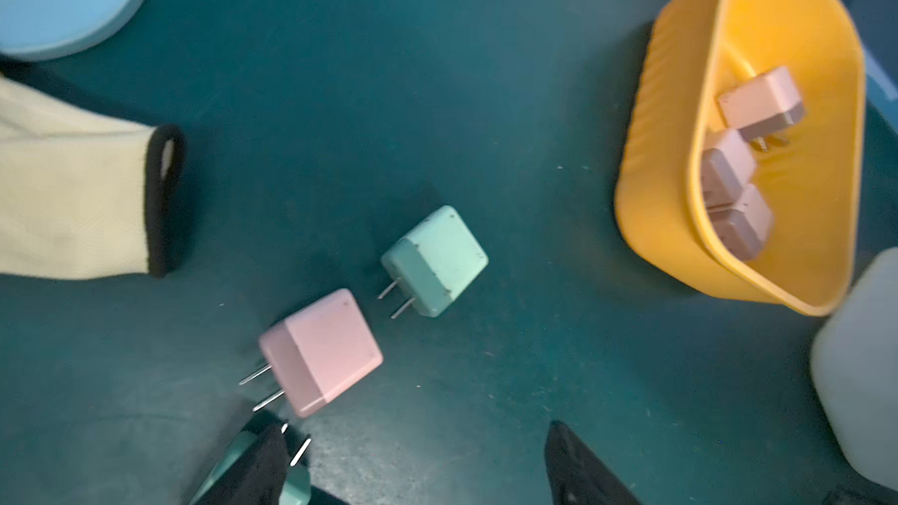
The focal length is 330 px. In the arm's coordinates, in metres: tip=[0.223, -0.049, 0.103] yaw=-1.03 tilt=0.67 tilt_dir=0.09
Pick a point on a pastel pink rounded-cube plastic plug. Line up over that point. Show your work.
Pastel pink rounded-cube plastic plug: at (329, 348)
Going straight down, the gripper lands at: (370, 360)
Gap right in the picture ≈ -0.019 m
Gap up in the picture ≈ 0.007 m
Picture right, in the arm's axes = (cos(yaw), sin(yaw)) = (cos(-1.03), sin(-1.03)) = (0.515, -0.857)
Picture up, in the arm's axes = (-sin(yaw), cos(yaw)) = (0.857, 0.515)
Move = gap right × picture right + gap up × picture up = -0.019 × (0.515, -0.857) + 0.007 × (0.857, 0.515) = (-0.004, 0.020) m
Goal = tip + move = (0.223, -0.049) + (-0.004, 0.020) = (0.219, -0.029) m
Distance to move = √((-0.004)² + 0.020²) = 0.02040 m
Lined up before moving (within 0.02 m)? 0.02040 ≥ 0.02, so no
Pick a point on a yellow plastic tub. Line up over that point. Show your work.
Yellow plastic tub: at (657, 215)
Going straight down, the gripper lands at: (370, 360)
Gap right in the picture ≈ 0.170 m
Gap up in the picture ≈ 0.072 m
Picture right, in the arm's axes = (cos(yaw), sin(yaw)) = (cos(-1.03), sin(-1.03)) = (0.515, -0.857)
Picture up, in the arm's axes = (-sin(yaw), cos(yaw)) = (0.857, 0.515)
Move = gap right × picture right + gap up × picture up = 0.170 × (0.515, -0.857) + 0.072 × (0.857, 0.515) = (0.149, -0.109) m
Goal = tip + move = (0.223, -0.049) + (0.149, -0.109) = (0.372, -0.158) m
Distance to move = √(0.149² + (-0.109)²) = 0.185 m
Lined up before moving (within 0.02 m)? 0.185 ≥ 0.02, so no
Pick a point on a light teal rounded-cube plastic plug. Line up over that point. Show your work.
Light teal rounded-cube plastic plug: at (435, 258)
Going straight down, the gripper lands at: (370, 360)
Gap right in the picture ≈ 0.034 m
Gap up in the picture ≈ 0.046 m
Picture right, in the arm's axes = (cos(yaw), sin(yaw)) = (cos(-1.03), sin(-1.03)) = (0.515, -0.857)
Picture up, in the arm's axes = (-sin(yaw), cos(yaw)) = (0.857, 0.515)
Move = gap right × picture right + gap up × picture up = 0.034 × (0.515, -0.857) + 0.046 × (0.857, 0.515) = (0.057, -0.005) m
Goal = tip + move = (0.223, -0.049) + (0.057, -0.005) = (0.280, -0.054) m
Distance to move = √(0.057² + (-0.005)²) = 0.057 m
Lined up before moving (within 0.02 m)? 0.057 ≥ 0.02, so no
